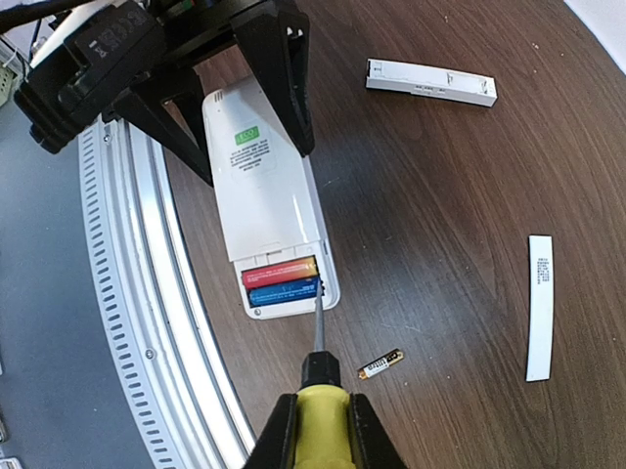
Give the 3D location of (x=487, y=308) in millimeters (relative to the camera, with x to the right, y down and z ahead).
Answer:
(165, 74, 289)

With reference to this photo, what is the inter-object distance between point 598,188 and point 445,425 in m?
0.33

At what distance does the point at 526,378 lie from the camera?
0.27 meters

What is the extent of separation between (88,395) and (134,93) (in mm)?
350

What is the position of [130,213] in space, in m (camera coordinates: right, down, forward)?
(-0.213, -0.022, 0.337)

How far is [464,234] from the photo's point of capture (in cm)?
30.7

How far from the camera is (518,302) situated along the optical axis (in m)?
0.29

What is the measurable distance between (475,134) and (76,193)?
19.35 inches

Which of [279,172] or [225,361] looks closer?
[279,172]

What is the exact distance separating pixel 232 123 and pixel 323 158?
0.558 ft

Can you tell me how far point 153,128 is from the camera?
15.4 cm

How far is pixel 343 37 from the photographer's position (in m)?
0.37

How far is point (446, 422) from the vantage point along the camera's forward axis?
0.877ft

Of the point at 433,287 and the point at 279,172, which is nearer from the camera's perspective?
the point at 279,172

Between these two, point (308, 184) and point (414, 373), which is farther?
point (414, 373)

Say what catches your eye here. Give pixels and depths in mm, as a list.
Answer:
- remote control (262,186): 170 mm
- loose battery (380,364): 279 mm
- screwdriver (318,373): 99 mm

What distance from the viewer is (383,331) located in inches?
11.54

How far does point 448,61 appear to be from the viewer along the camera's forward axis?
1.165 feet
